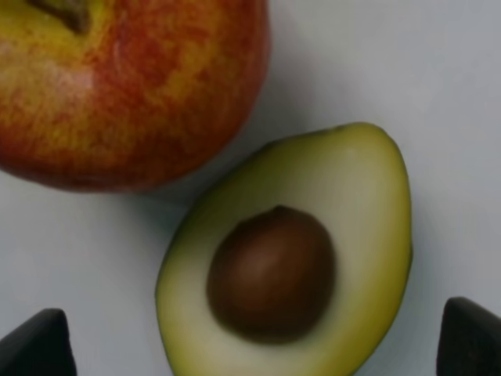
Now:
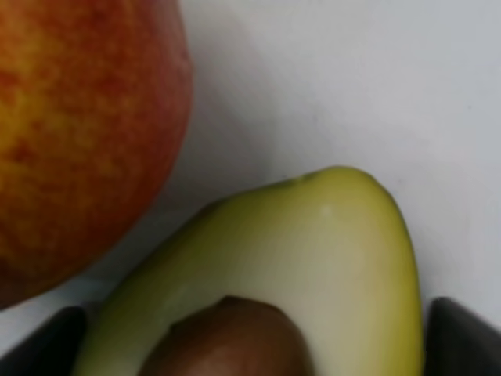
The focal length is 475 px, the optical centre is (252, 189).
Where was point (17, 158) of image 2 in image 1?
[202, 77]
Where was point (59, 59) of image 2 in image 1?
[227, 27]
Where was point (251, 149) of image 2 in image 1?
[293, 113]
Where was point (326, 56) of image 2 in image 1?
[353, 48]
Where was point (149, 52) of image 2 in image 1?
[262, 28]
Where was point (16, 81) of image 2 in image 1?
[208, 36]
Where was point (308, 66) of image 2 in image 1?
[338, 55]
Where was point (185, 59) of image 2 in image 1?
[271, 38]
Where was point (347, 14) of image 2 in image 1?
[370, 19]
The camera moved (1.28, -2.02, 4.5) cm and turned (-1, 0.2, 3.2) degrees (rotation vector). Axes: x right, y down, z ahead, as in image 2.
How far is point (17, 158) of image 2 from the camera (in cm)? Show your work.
Same point in image 1: (202, 77)
Lens distortion: small
With the camera's turn undone = (202, 77) rotated by (1, -0.2, -3.2) degrees = (194, 71)
Parallax in x = 194 − 17 = 177 px
Pixels from centre = 194 − 252 = -58 px
Depth = (focal length × move right − pixels from centre × move ahead) / parallax = (475 × 1.28 − (-58) × 4.5) / 177 = (608 − (-261)) / 177 = 869 / 177 = 4.9 cm
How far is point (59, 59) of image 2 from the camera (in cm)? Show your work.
Same point in image 1: (227, 27)
Lens distortion: small
With the camera's turn undone = (227, 27) rotated by (1, -0.2, -3.2) degrees = (216, 19)
Parallax in x = 216 − 59 = 157 px
Pixels from centre = 216 − 252 = -36 px
Depth = (focal length × move right − pixels from centre × move ahead) / parallax = (475 × 1.28 − (-36) × 4.5) / 157 = (608 − (-162)) / 157 = 770 / 157 = 4.9 cm
